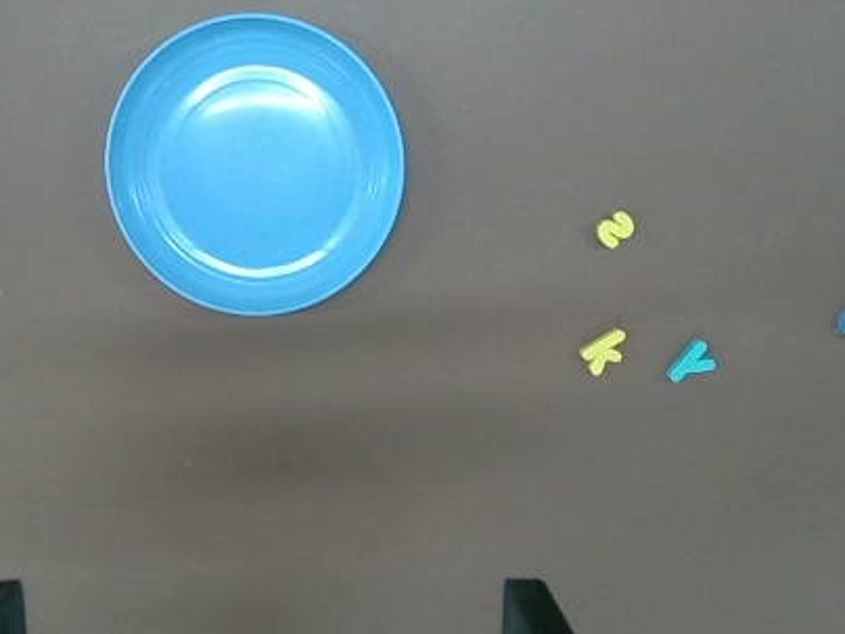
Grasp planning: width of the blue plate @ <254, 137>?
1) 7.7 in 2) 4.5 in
1

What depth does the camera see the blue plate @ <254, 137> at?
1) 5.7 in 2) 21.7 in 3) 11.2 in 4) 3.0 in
2

